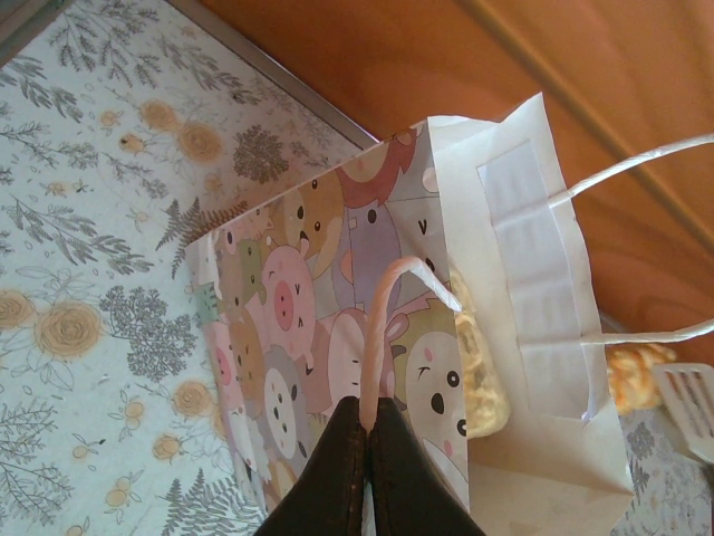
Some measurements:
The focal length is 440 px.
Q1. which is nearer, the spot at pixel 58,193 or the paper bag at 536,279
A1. paper bag at 536,279

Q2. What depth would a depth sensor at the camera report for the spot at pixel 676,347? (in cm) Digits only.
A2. 72.8

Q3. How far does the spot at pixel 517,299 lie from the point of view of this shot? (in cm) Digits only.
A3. 22.9

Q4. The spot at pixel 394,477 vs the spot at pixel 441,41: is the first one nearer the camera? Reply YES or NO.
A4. YES

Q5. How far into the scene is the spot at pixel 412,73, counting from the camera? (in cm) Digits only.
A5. 45.4

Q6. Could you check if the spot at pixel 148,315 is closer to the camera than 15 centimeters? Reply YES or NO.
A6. NO

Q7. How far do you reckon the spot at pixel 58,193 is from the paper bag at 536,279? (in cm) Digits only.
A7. 35.1

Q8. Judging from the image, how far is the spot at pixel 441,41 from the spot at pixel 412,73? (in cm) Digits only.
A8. 4.8

